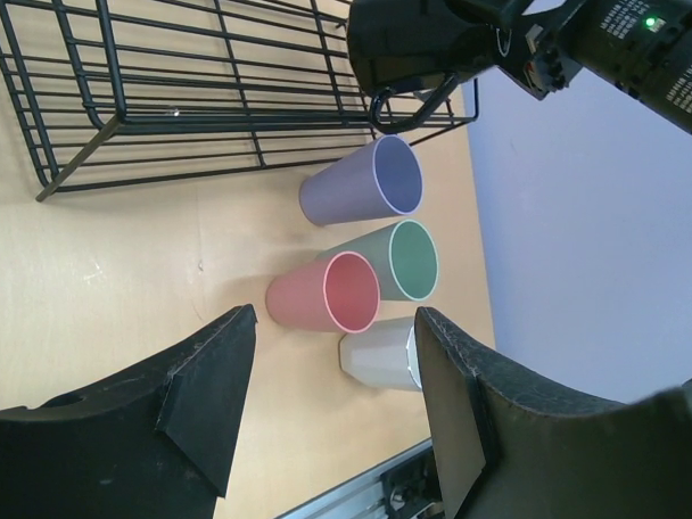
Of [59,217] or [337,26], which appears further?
[337,26]

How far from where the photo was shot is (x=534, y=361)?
0.821 meters

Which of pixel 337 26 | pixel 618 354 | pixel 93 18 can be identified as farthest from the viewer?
pixel 618 354

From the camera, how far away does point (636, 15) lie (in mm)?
254

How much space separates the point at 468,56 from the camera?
1.056 feet

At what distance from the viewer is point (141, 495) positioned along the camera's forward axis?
0.071 m

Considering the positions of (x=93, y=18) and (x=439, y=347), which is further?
(x=93, y=18)

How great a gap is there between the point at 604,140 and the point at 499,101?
0.702 feet

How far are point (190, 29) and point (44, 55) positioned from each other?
0.142 metres

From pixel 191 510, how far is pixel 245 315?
0.189 feet

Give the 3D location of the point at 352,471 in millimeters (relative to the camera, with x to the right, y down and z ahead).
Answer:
(7, 256, 530)

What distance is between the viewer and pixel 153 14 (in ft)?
1.392

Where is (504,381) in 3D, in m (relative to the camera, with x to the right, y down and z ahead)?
(0.029, 0.023, 0.082)

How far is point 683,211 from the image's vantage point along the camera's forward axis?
2.205 feet

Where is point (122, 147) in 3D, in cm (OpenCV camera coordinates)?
(-19.3, -9.7, 38.6)

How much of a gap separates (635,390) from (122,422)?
2.771 feet

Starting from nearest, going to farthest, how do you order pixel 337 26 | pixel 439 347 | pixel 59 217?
pixel 439 347 < pixel 59 217 < pixel 337 26

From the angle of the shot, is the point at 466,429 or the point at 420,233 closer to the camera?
the point at 466,429

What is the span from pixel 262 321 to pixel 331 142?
0.845ft

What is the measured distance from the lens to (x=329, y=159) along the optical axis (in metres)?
0.572

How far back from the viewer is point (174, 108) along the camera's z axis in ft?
1.398

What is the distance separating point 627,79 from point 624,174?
540 mm

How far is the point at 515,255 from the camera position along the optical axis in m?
0.845
